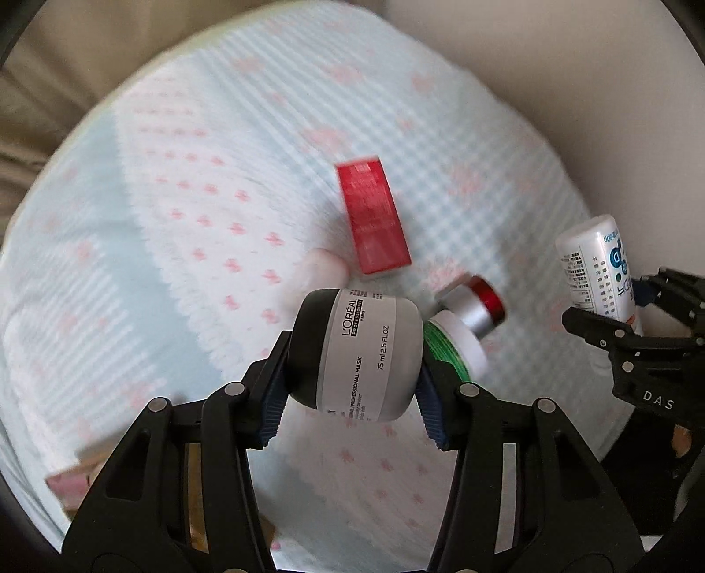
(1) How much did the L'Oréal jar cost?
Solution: Can't tell from the photo.
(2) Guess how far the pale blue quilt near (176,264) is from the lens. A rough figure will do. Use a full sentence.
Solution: The distance from the camera to the pale blue quilt near (176,264) is 25 centimeters.
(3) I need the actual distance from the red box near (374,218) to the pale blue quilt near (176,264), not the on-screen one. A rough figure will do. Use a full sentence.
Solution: The vector from the red box near (374,218) to the pale blue quilt near (176,264) has a length of 21 centimeters.
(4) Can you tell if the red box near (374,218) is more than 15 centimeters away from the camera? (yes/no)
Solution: Yes
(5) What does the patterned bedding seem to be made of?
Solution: It seems to be made of soft fabric.
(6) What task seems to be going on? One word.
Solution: Grasping
